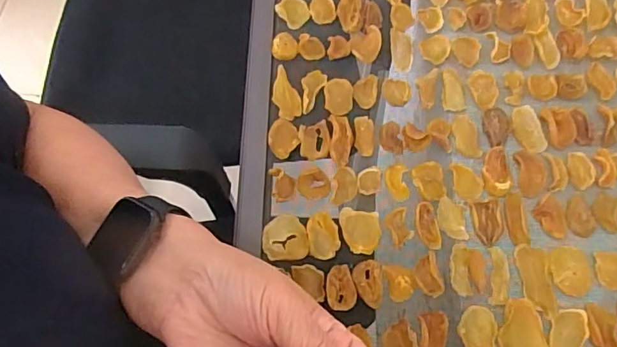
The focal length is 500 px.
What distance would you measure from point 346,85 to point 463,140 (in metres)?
0.10

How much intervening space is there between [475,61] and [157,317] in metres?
0.30

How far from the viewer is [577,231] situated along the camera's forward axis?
342 millimetres

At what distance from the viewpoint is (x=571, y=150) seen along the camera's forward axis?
37.2cm

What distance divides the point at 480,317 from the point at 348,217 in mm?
104

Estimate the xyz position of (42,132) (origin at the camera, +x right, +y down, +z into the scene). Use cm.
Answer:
(-18.0, -2.7, 34.0)

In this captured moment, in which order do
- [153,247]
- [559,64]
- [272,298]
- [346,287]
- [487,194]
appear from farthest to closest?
[559,64] > [487,194] > [346,287] > [153,247] > [272,298]

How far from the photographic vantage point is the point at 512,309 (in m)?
0.32

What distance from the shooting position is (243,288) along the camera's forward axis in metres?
0.25

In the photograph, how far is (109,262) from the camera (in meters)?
0.28

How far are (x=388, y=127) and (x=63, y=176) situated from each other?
0.734ft

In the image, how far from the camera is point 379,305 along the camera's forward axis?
31.6 centimetres

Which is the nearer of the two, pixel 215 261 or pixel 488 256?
pixel 215 261

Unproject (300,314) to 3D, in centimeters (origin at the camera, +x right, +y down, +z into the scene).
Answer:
(-0.4, 6.8, 24.2)

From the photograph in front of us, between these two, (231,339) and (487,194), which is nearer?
(231,339)

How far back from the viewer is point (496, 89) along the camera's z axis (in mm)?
391

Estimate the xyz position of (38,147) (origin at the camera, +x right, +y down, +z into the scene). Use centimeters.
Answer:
(-17.4, -1.7, 32.5)

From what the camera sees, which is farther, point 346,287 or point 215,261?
point 346,287

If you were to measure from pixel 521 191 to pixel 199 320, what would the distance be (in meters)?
0.24

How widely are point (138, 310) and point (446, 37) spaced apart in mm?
310

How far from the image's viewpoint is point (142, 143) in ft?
1.68

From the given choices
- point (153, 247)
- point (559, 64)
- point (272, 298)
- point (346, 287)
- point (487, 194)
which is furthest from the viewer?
point (559, 64)

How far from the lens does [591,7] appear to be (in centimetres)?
42.0
